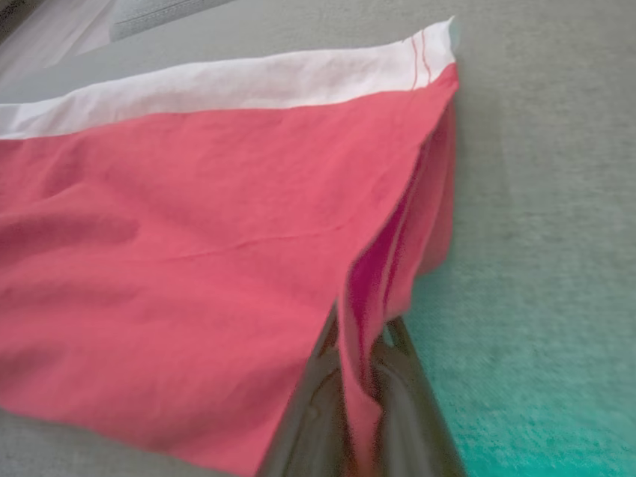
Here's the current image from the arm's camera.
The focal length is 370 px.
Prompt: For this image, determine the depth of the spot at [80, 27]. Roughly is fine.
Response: 186cm

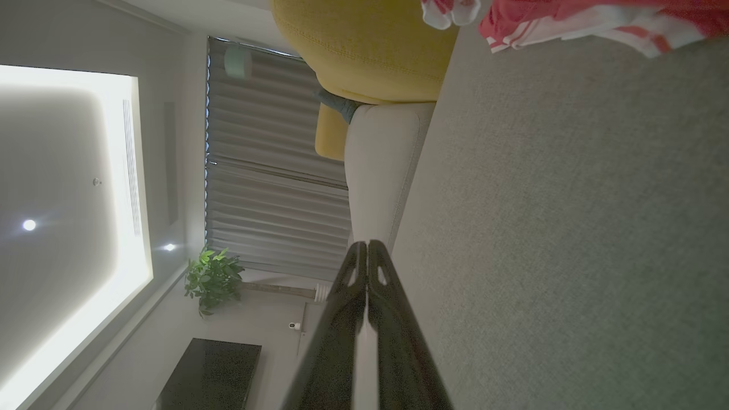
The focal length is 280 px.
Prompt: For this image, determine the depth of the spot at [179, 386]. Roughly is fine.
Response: 244cm

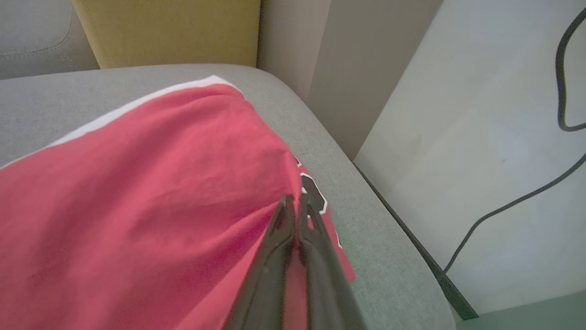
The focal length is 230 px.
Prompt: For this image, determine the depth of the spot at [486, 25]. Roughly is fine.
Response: 35cm

